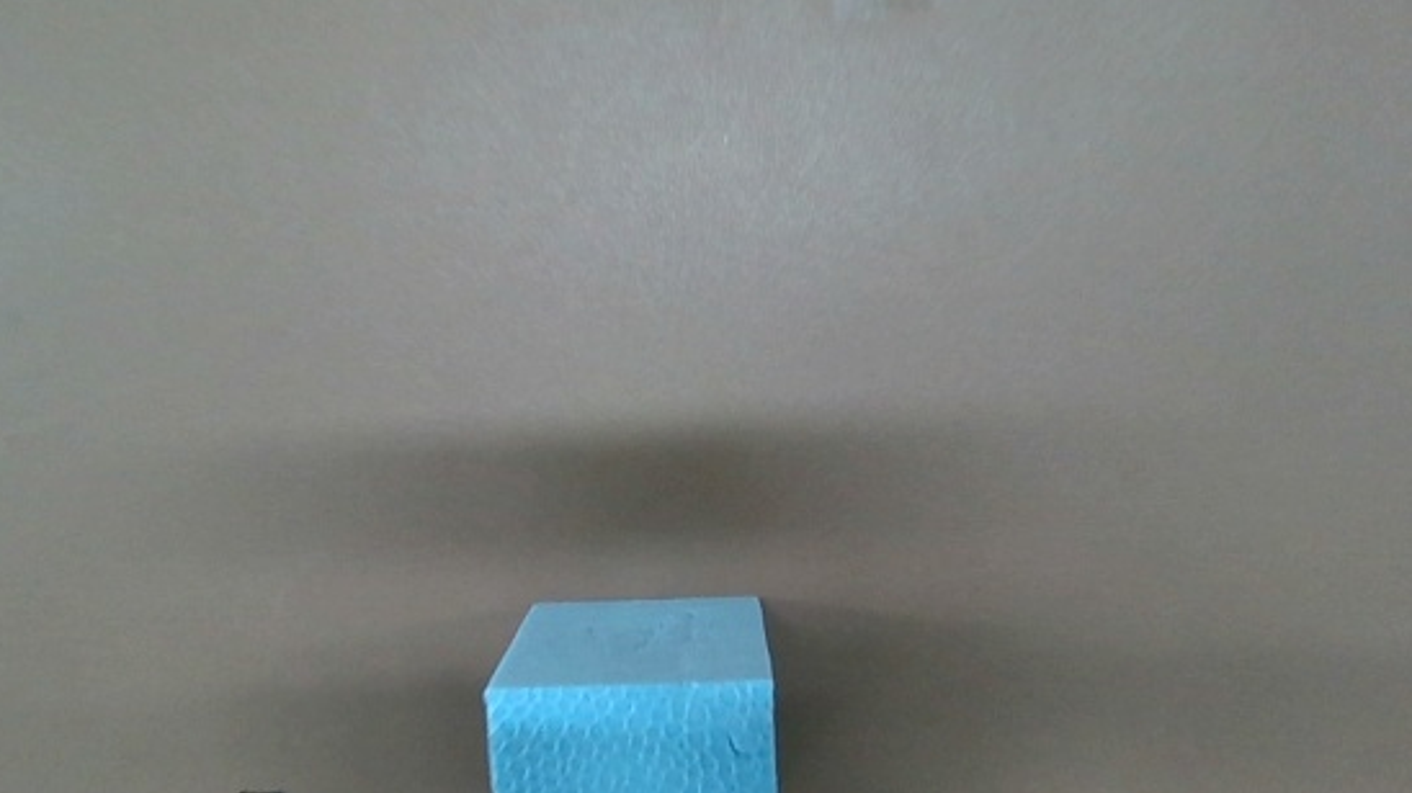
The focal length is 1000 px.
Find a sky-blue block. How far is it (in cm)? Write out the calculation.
Pixel: (627, 706)
Opposite edges: (493, 783), (774, 772)
Span in the image = sqrt((774 - 493)^2 + (783 - 772)^2) = 281 px
Actual span ≈ 5.8 cm
Depth = focal length * actual span / span in the image = 1000 * 5.8 / 281 = 20.6 cm
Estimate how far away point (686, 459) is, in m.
0.257
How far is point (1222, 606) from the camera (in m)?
0.258
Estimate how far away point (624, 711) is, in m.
0.202
